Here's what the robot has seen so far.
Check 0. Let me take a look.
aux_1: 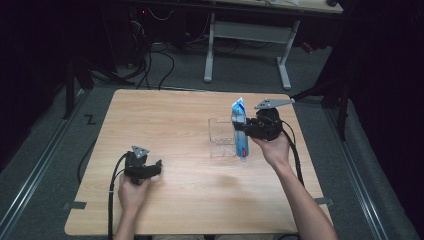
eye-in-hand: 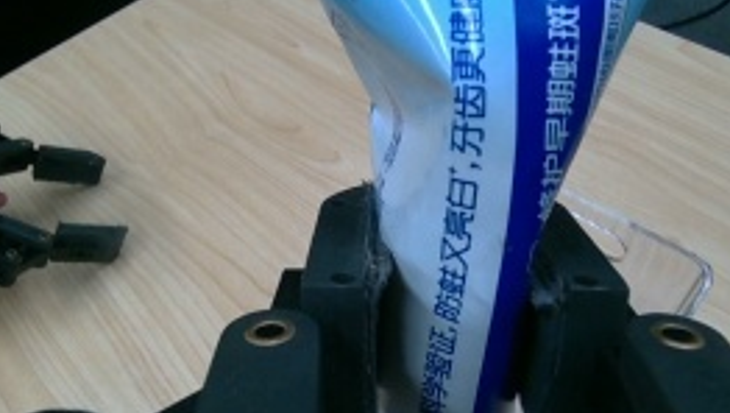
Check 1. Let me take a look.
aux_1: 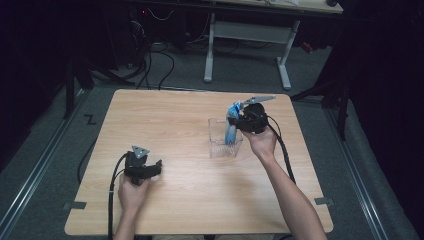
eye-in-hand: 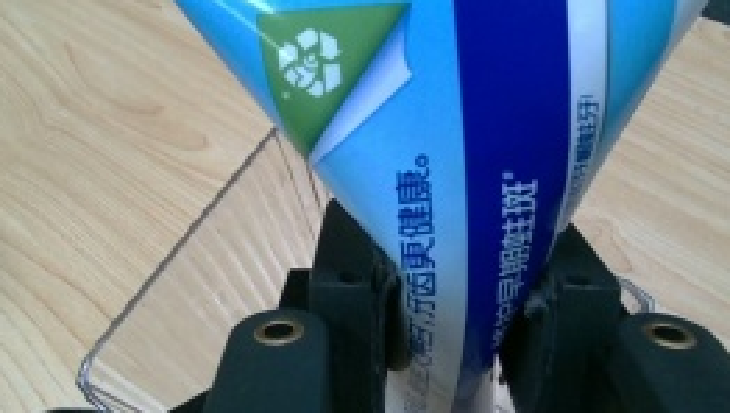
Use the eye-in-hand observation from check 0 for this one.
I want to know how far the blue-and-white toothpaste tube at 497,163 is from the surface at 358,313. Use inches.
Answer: 1.0
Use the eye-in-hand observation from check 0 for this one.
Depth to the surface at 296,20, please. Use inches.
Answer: 19.7
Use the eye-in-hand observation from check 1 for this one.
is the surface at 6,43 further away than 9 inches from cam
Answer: yes
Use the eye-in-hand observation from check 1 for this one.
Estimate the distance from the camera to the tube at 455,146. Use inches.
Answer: 2.5
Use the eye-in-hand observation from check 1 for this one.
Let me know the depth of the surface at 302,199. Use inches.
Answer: 7.5
